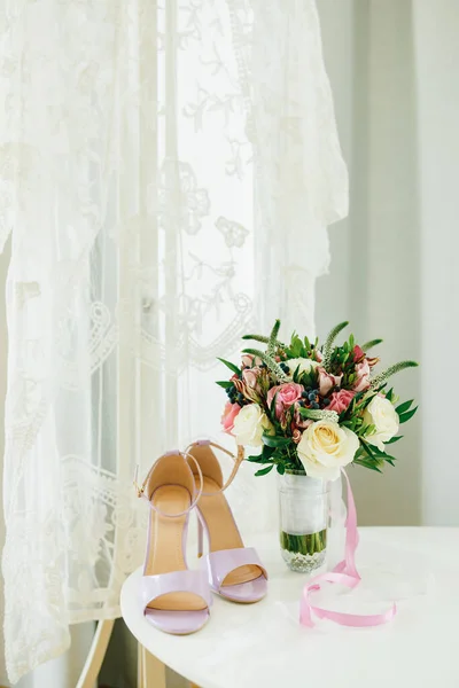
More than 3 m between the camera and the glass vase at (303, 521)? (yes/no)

no

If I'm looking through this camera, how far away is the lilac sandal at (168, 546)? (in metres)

Its depth is about 1.276 m.

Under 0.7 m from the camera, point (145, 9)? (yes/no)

no

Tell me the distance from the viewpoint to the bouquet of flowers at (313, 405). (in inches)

46.3 in or so.

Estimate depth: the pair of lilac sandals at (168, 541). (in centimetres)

Estimated at 128.3 cm.

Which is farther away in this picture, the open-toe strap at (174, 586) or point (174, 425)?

point (174, 425)

